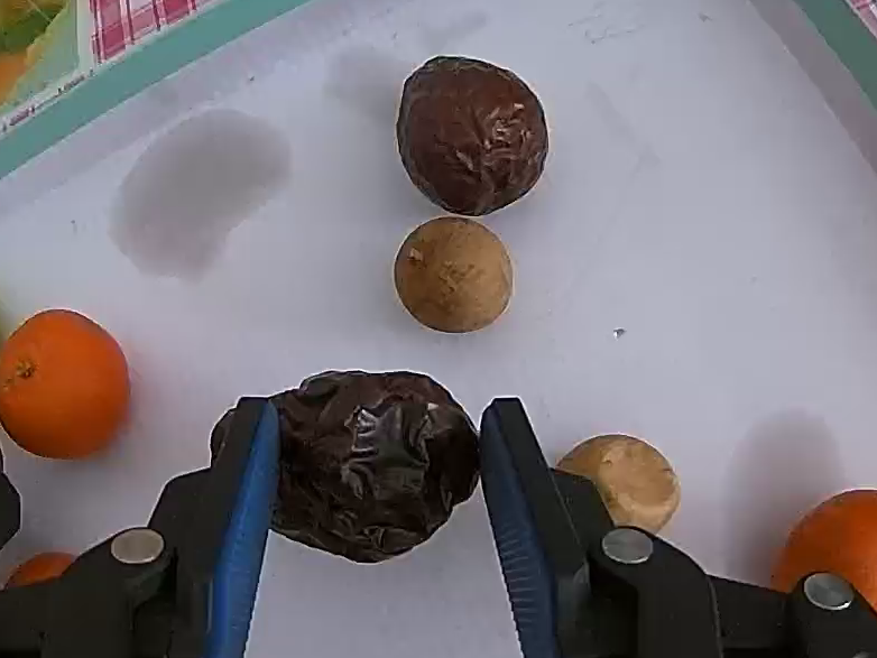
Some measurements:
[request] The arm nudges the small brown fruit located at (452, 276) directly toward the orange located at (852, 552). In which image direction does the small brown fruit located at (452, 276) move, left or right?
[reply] right
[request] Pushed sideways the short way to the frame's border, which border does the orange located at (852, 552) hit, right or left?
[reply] right
